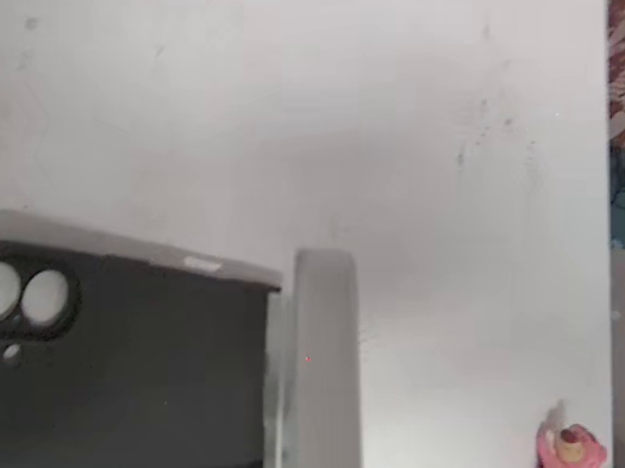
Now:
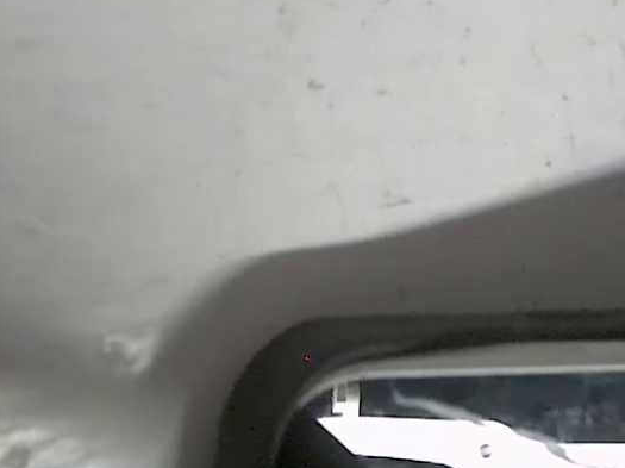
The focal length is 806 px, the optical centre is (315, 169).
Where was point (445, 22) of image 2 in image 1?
out of view
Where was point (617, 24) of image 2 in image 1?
out of view
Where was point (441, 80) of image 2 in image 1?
out of view
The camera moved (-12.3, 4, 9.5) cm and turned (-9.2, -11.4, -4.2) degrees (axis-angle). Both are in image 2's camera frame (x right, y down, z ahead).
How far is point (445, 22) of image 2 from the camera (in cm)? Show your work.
In image 1: out of view, so can't triangulate
Depth by eye ≈ 10.8 cm
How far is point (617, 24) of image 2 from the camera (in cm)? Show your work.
In image 1: out of view, so can't triangulate
Depth by eye ≈ 13.6 cm
